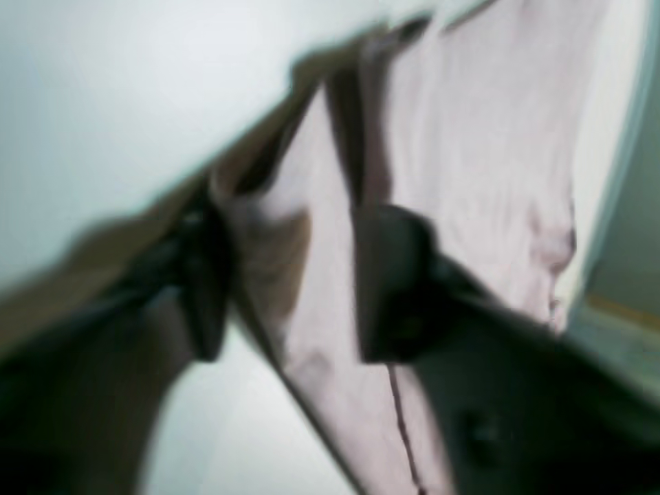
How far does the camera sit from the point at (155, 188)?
97 millimetres
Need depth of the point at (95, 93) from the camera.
80 millimetres
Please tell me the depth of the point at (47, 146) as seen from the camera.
77 millimetres
